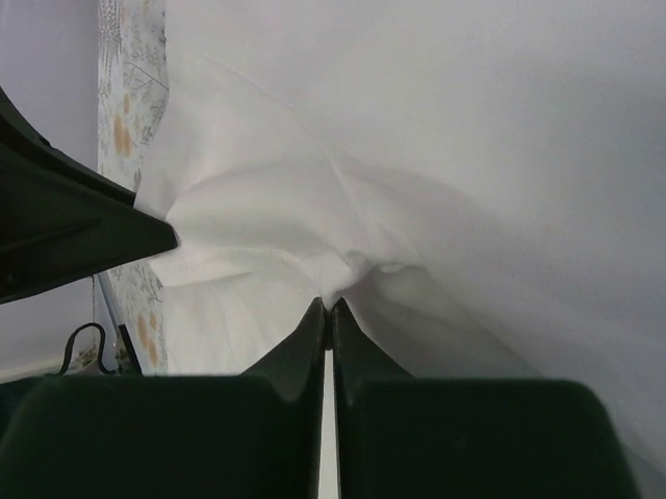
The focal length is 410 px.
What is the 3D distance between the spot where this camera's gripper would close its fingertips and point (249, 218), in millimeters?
59

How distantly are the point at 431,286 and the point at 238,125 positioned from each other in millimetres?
122

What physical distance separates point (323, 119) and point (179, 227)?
95 mm

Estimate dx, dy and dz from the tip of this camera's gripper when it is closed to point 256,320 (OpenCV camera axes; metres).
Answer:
(-0.040, 0.017, 0.070)

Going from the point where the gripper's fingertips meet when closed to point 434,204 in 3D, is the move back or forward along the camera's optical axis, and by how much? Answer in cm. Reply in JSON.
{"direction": "back", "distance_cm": 2.7}

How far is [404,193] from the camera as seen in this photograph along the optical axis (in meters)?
0.130

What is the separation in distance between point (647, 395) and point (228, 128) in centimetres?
18.5

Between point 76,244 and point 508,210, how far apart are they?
18.7 centimetres

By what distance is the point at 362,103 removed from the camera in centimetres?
14.3

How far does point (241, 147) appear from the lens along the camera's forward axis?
18.9 cm

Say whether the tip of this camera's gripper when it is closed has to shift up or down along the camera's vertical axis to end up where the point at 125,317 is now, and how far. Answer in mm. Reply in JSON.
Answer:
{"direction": "down", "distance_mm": 62}

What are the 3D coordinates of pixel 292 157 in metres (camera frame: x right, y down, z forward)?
(-0.017, -0.040, 0.169)

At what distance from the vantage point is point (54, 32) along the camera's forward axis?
48.8cm

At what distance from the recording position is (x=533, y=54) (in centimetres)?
9.8

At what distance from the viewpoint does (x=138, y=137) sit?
384 mm

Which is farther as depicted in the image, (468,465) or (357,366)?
(357,366)

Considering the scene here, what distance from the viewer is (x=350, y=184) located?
0.483 ft

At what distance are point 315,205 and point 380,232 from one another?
32 millimetres

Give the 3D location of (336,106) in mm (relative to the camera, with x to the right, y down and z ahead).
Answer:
(1, -55, 153)

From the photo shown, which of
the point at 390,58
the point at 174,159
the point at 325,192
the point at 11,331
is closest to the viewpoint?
the point at 390,58

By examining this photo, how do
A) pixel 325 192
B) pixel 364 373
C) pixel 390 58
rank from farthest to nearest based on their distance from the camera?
1. pixel 325 192
2. pixel 390 58
3. pixel 364 373

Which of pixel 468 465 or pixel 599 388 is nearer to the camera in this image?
pixel 468 465

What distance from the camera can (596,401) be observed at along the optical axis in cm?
3.3

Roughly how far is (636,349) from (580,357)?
12 millimetres

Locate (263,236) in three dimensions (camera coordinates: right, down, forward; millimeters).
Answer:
(-31, -8, 180)

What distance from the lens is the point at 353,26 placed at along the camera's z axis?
0.143 metres

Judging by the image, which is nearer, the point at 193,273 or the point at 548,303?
the point at 548,303
